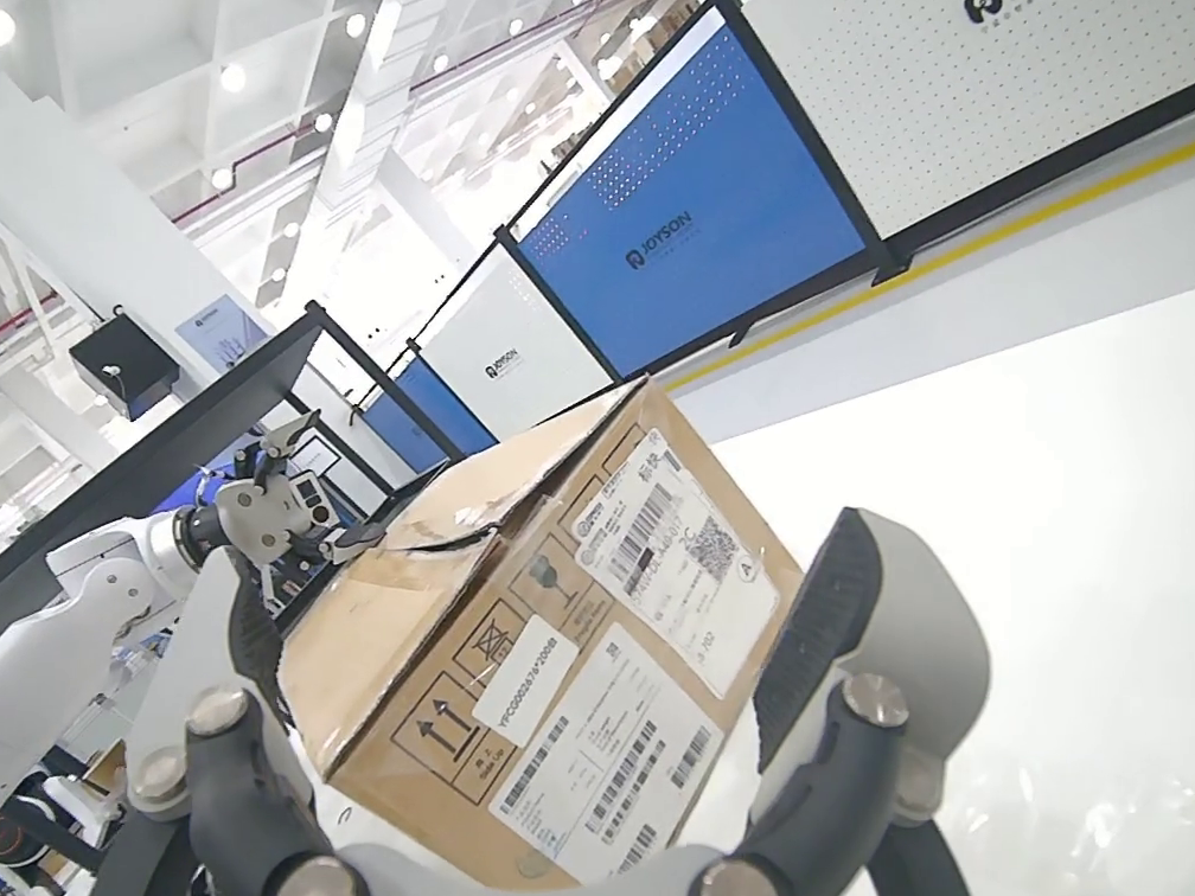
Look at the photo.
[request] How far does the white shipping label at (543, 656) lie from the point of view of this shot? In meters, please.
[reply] 0.248 meters.
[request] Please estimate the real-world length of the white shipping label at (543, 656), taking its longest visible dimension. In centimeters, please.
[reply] 4.6 centimeters.
